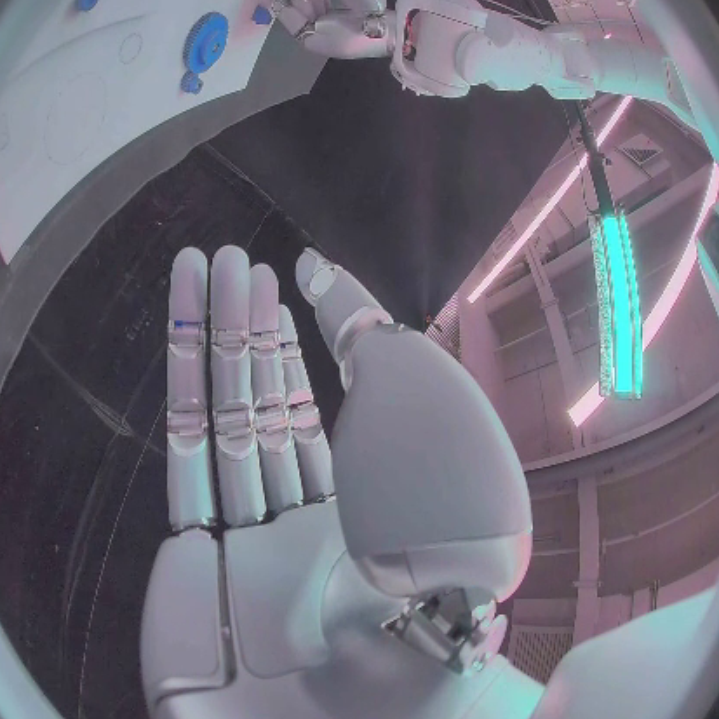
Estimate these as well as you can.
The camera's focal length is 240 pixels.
From the camera's point of view, which is nearer: the surface at (422,324) or the surface at (356,148)?
A) the surface at (356,148)
B) the surface at (422,324)
A)
Kindly provide the distance between the surface at (422,324) and the surface at (356,162).
A) 78.9cm
B) 331.0cm
C) 38.5cm
D) 161.6cm
A)
The surface at (143,366): less than 110cm from camera?
A) Yes
B) No
A)
For the surface at (519,380) and the surface at (303,155), whose distance to the camera is larger?
A) the surface at (519,380)
B) the surface at (303,155)
A)
The surface at (356,162) and the surface at (528,409): which one is nearer to the camera?
A) the surface at (528,409)
B) the surface at (356,162)
B)
how far the surface at (519,380) from the surface at (303,155)
A) 26.1cm
B) 262.0cm
C) 56.3cm
D) 121.4cm
B)
I need the actual distance from the surface at (143,366) to the surface at (356,148), not the on-screen one.
A) 99.4cm
B) 866.0cm
C) 420.8cm
D) 204.5cm
A)
